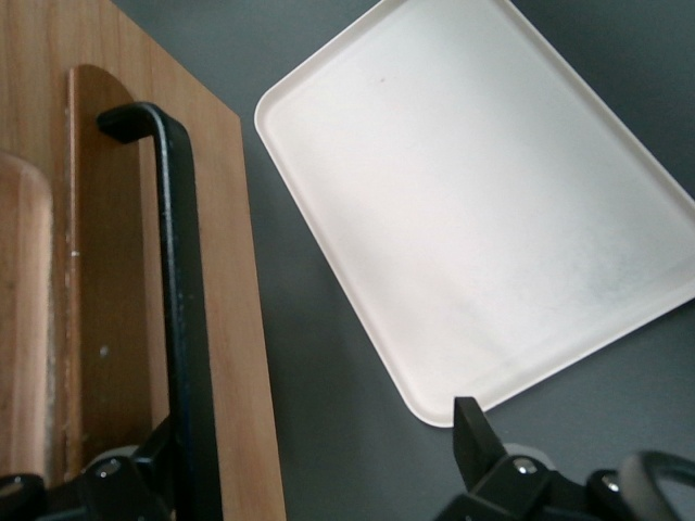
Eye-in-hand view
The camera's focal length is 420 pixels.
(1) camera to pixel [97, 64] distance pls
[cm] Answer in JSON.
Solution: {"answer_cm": 17.6}
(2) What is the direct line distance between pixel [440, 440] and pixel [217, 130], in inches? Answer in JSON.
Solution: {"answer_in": 11.7}
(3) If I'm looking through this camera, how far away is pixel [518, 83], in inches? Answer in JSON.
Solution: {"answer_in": 14.7}
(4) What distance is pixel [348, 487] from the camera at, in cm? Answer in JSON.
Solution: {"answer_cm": 37.1}
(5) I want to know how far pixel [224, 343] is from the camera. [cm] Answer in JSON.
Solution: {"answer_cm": 20.2}
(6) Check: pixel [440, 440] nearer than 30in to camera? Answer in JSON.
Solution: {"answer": true}
